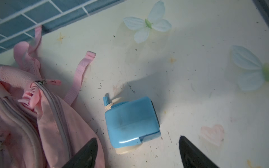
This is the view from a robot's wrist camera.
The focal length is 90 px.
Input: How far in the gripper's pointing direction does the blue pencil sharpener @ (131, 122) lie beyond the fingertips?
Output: 1.7 inches.
